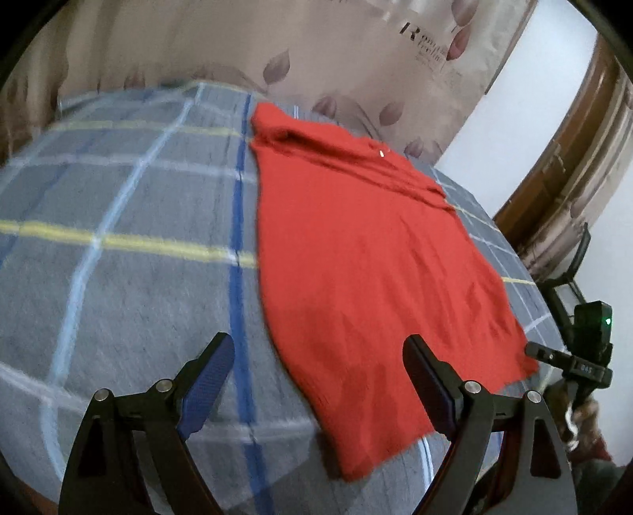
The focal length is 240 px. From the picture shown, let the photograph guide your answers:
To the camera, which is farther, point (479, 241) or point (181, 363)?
point (479, 241)

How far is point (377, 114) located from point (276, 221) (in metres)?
0.481

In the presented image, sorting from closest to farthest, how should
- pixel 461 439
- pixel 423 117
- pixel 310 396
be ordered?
pixel 461 439 < pixel 310 396 < pixel 423 117

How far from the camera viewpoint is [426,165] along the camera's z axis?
2.018 feet

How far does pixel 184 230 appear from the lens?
0.508 ft

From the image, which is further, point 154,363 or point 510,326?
point 510,326

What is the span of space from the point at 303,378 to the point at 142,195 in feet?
0.602

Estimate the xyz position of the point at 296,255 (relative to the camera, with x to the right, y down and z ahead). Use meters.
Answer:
(-0.015, -0.009, 0.178)

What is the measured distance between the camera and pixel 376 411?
0.399 feet

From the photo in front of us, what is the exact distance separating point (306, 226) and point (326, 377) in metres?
0.124

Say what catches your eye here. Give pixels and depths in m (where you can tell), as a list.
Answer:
- red garment (368, 269): 0.202 m
- grey plaid bed cover (130, 269): 0.118 m
- leaf-patterned curtain (317, 51)

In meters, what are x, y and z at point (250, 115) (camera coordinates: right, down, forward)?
(-0.120, -0.273, 0.366)

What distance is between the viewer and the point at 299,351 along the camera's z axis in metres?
0.131

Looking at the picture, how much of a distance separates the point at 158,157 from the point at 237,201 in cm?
11.1

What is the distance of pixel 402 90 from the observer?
1.417 feet

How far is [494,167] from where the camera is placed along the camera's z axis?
2.187 feet

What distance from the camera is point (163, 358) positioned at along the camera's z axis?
0.099 m

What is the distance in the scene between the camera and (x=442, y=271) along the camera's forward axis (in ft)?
0.840
